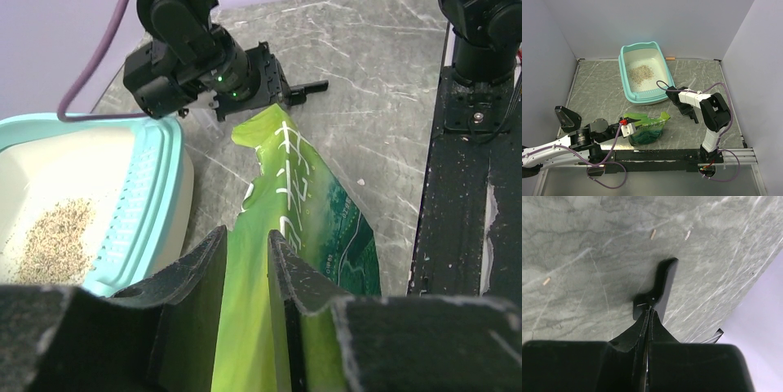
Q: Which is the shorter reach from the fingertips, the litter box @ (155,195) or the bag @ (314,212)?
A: The bag
